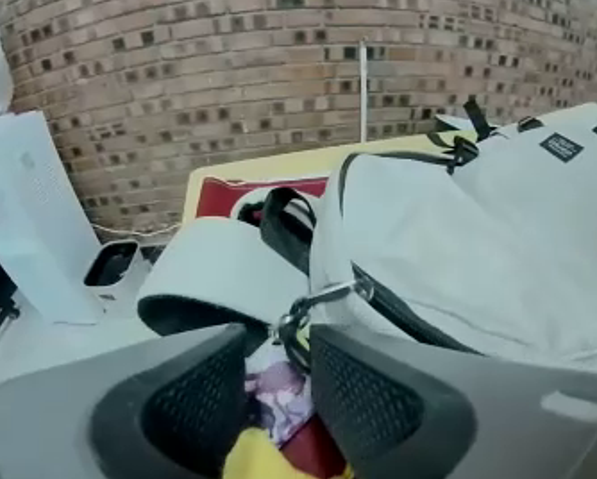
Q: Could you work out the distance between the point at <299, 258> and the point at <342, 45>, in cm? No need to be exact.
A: Just about 91 centimetres.
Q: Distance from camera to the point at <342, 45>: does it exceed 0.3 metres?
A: yep
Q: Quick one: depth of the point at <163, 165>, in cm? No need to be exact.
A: Close to 96 centimetres.
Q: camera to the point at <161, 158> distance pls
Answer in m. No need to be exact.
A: 0.94 metres from the camera.
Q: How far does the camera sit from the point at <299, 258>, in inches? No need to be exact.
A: The depth is 8 inches.
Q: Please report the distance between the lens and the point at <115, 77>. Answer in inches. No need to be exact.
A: It's about 28 inches away.
